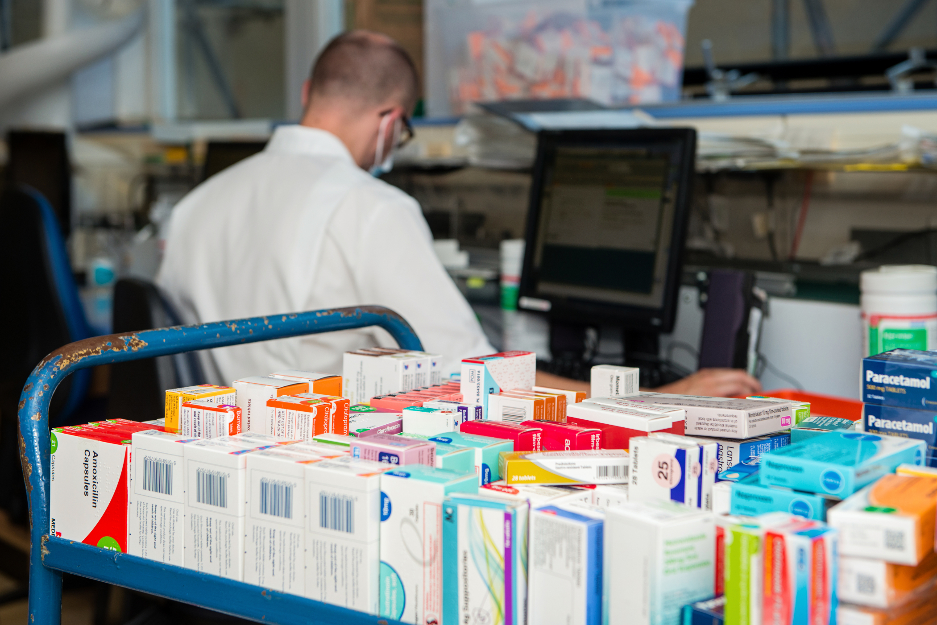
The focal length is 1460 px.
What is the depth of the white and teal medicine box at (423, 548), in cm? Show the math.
Opposite edges: (431, 466), (404, 622)
Physical span ≈ 10.9 cm
Apparent span = √((431 − 404)² + (622 − 466)²) = 158 px
Distance = focal length × physical span / apparent span = 1460 × 10.9 / 158 = 100.7 cm
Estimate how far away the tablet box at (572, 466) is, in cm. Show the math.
Opposite edges: (499, 468), (629, 466)
Physical span ≈ 9.6 cm
Apparent span = √((629 − 499)² + (468 − 466)²) = 130 px
Distance = focal length × physical span / apparent span = 1460 × 9.6 / 130 = 107.8 cm
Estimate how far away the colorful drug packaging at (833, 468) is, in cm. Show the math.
Opposite edges: (764, 453), (923, 464)
Physical span ≈ 10.6 cm
Apparent span = √((923 − 764)² + (464 − 453)²) = 159 px
Distance = focal length × physical span / apparent span = 1460 × 10.6 / 159 = 97.3 cm
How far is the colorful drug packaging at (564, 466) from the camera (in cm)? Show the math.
Opposite edges: (499, 466), (628, 466)
Physical span ≈ 9.6 cm
Apparent span = 628 − 499 = 129 px
Distance = focal length × physical span / apparent span = 1460 × 9.6 / 129 = 108.7 cm
